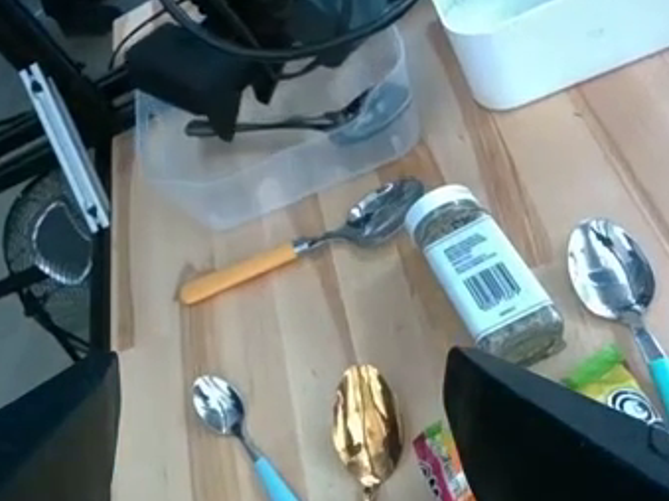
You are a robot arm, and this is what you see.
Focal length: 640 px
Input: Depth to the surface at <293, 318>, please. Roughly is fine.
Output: Estimated at 44 centimeters.
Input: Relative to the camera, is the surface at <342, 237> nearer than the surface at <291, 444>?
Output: No.
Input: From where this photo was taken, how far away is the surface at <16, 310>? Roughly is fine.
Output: The camera is 173 centimeters from the surface at <16, 310>.
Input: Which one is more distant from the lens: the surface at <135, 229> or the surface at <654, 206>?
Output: The surface at <135, 229> is more distant.
